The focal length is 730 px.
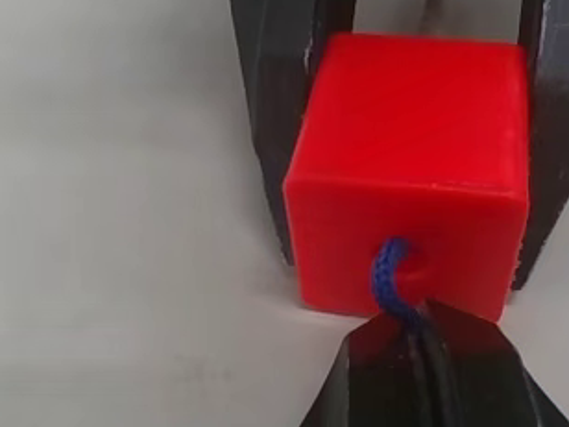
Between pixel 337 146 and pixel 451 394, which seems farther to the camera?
pixel 337 146

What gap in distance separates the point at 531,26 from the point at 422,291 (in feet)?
0.13

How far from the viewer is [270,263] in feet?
0.39

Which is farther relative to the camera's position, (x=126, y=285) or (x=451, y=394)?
(x=126, y=285)

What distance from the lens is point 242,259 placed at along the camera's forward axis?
0.389 feet

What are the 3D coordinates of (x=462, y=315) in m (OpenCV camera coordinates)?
(0.021, 0.012, 0.084)

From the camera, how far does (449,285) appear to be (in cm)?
9.8

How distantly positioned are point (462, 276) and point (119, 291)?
0.06 meters

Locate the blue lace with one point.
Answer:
(383, 276)

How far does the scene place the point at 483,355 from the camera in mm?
74

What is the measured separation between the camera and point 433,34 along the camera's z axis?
14.1 cm

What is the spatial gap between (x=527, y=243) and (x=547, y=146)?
0.053 ft

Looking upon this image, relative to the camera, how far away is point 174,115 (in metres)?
0.14

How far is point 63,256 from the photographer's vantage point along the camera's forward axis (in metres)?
0.12

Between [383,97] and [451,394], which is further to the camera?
[383,97]

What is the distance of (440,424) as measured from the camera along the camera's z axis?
0.217ft

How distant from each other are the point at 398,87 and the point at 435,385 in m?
0.04

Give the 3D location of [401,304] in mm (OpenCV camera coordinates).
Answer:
(15, 12, 94)
